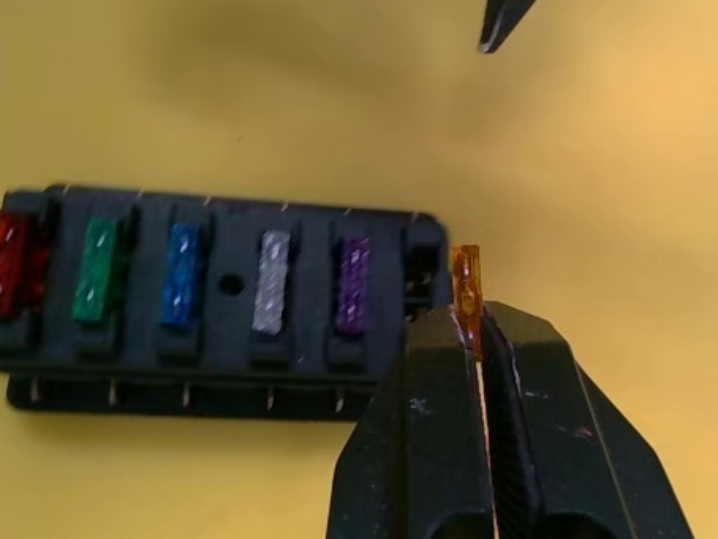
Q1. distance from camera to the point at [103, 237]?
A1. 12.7 centimetres

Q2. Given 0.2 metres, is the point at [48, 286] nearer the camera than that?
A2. yep

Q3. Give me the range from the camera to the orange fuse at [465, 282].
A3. 9.6 centimetres

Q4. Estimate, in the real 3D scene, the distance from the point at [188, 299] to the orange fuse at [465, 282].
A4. 5.7 centimetres

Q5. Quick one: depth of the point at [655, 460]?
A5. 6.3 centimetres

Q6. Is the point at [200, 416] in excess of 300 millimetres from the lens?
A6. nope

